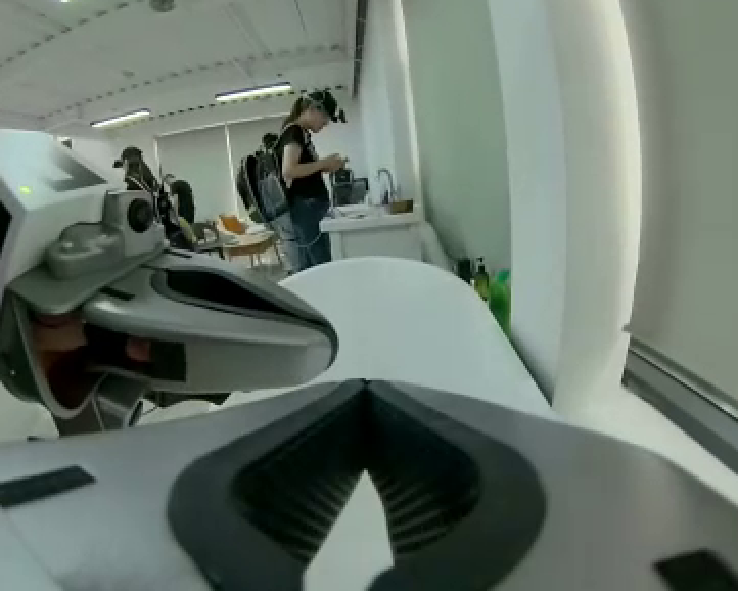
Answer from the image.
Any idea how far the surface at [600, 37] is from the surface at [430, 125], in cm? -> 130.0
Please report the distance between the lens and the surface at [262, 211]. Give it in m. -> 1.493
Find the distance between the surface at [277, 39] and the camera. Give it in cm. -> 240.3
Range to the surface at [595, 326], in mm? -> 546
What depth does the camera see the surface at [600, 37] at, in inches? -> 13.4
